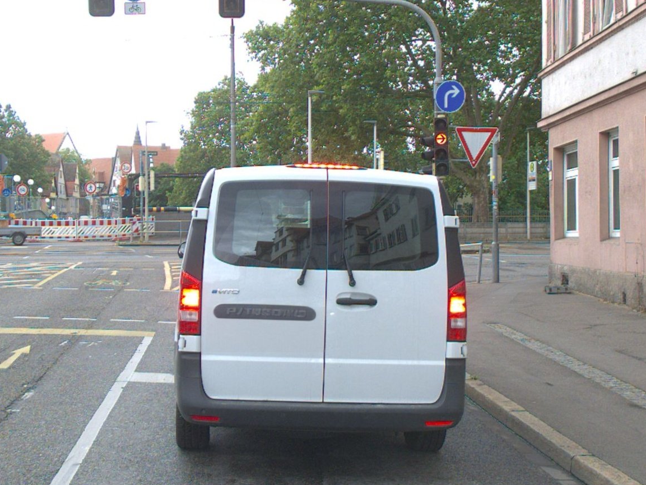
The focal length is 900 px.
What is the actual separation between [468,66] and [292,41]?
8.68 meters

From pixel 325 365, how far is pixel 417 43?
41.9m

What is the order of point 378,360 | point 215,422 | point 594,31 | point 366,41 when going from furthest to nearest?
1. point 366,41
2. point 594,31
3. point 378,360
4. point 215,422

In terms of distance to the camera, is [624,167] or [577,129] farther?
[577,129]

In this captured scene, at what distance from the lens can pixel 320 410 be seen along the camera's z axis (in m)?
5.35

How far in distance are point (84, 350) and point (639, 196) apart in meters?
9.16

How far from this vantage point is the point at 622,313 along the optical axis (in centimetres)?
1418

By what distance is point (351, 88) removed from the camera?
137ft

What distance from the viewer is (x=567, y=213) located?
63.3 ft

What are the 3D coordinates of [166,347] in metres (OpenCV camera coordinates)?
(-1.87, 1.20, 10.73)

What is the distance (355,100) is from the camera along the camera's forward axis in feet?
140

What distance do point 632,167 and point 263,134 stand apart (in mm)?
35147

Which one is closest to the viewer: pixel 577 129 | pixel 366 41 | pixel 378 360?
pixel 378 360

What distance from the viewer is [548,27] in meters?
19.7

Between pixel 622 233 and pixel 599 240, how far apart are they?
96 cm

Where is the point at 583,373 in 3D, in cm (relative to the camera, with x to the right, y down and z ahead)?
(264, 127, 936)

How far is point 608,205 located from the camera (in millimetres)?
16498

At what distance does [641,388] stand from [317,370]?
14.4ft

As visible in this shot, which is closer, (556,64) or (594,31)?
(594,31)

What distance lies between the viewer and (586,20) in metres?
17.0

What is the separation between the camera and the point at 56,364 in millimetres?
9445

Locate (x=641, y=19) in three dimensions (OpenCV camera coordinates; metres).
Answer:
(5.00, -3.34, 14.46)
